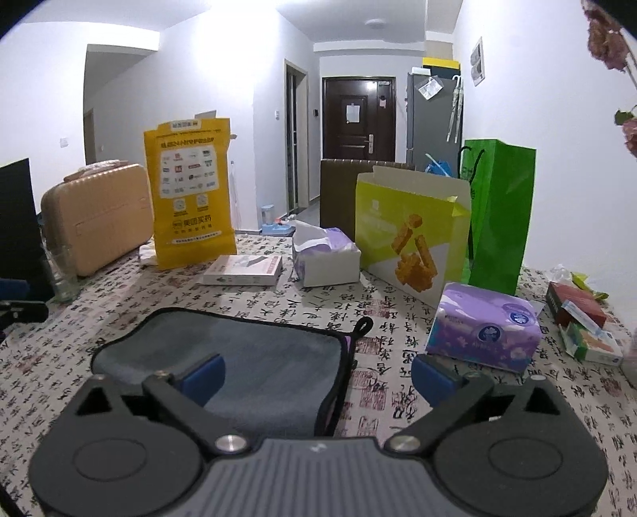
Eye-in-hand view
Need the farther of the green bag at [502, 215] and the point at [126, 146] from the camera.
point at [126, 146]
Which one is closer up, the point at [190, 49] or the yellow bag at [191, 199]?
yellow bag at [191, 199]
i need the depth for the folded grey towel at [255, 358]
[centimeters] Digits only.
32.2
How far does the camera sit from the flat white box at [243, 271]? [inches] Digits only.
20.1
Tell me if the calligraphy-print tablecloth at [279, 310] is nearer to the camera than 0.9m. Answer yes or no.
Yes
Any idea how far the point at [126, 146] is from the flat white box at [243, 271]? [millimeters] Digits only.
3833
